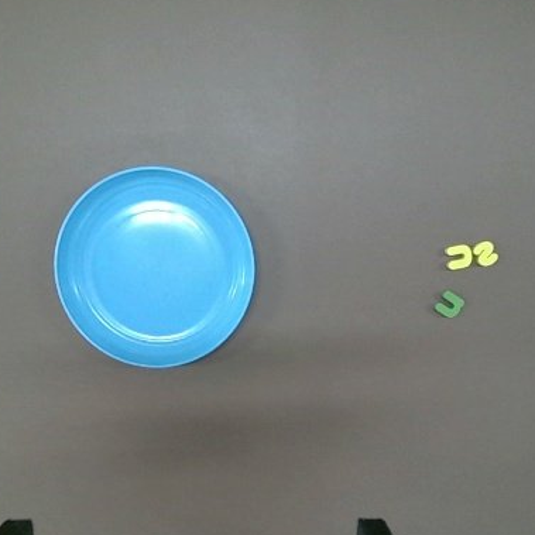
Could you tell me whether the blue plate seen at (153,250) would fit into a gap 0.37 m wide? Yes or no?
yes

Estimate depth: the blue plate seen at (153,250). A rough figure will do.
0.55 m

